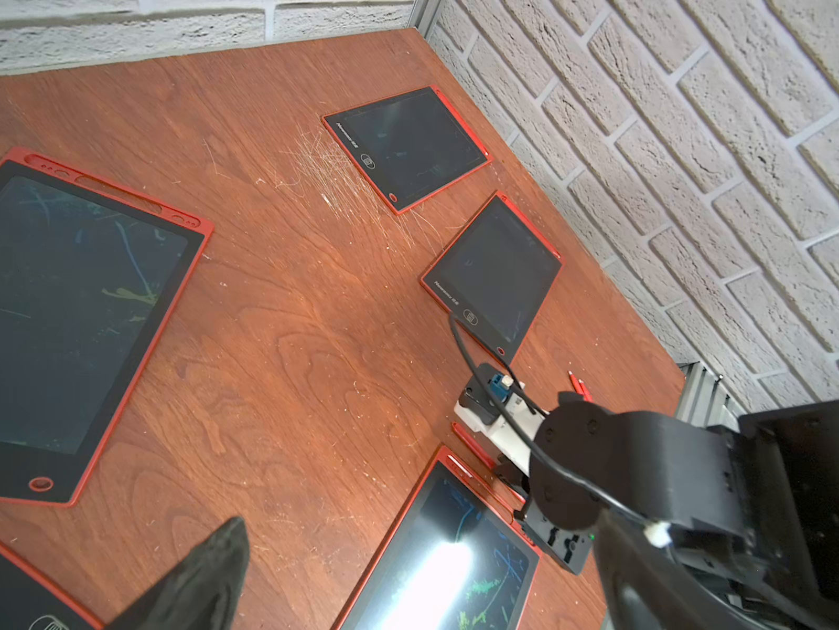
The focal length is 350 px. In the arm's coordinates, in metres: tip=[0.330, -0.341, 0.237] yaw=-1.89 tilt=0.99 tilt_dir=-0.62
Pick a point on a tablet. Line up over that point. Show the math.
Tablet: at (63, 259)
Spot straight below the gripper: (308, 513)
Gap right in the image ~ -0.201 m
Gap up in the image ~ 0.160 m
Image right, in the arm's axes = (cos(yaw), sin(yaw)) = (cos(-1.89), sin(-1.89)) = (-0.314, -0.949)
Image up, in the arm's axes = (-sin(yaw), cos(yaw)) = (0.949, -0.314)
Move = gap right * image right + gap up * image up = -0.201 * (-0.314, -0.949) + 0.160 * (0.949, -0.314) = (0.215, 0.141) m
New position = tip + move = (0.330, -0.341) + (0.215, 0.141) = (0.545, -0.200) m
Distance to move = sqrt(0.215**2 + 0.141**2) = 0.257 m
Already lined up (within 0.02 m)? 0.257 >= 0.02, so no
